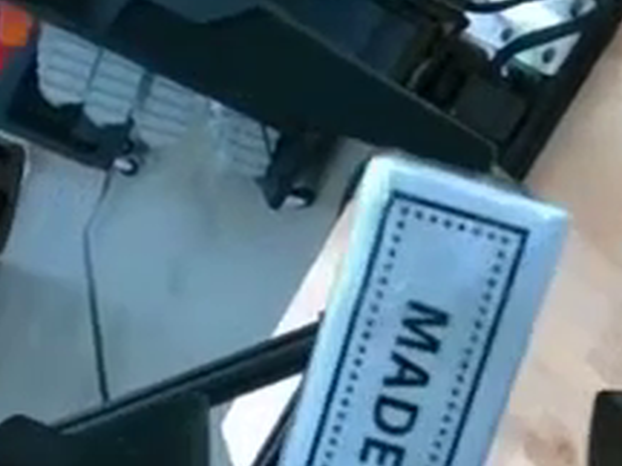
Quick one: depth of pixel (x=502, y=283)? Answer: 0.3 ft
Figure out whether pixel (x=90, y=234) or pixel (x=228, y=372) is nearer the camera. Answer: pixel (x=228, y=372)
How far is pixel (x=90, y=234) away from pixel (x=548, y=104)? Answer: 14.3 ft
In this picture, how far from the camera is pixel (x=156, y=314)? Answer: 11.9 ft
